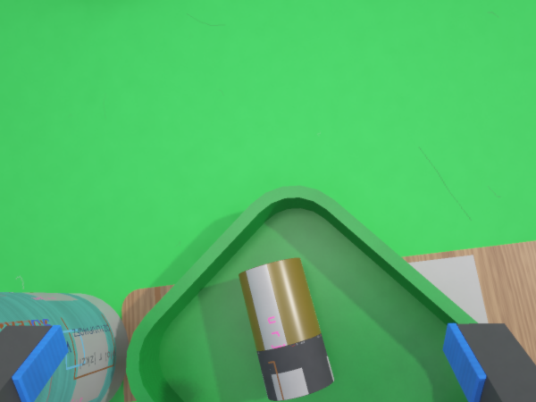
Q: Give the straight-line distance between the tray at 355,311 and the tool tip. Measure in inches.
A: 4.5 in
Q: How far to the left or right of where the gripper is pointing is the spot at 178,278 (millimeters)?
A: left by 53 mm
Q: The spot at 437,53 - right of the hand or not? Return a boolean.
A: true
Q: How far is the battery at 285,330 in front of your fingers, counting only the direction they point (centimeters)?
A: 5.7 cm
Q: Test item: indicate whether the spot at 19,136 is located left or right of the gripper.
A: left
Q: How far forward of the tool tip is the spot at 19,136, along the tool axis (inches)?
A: 6.5 in
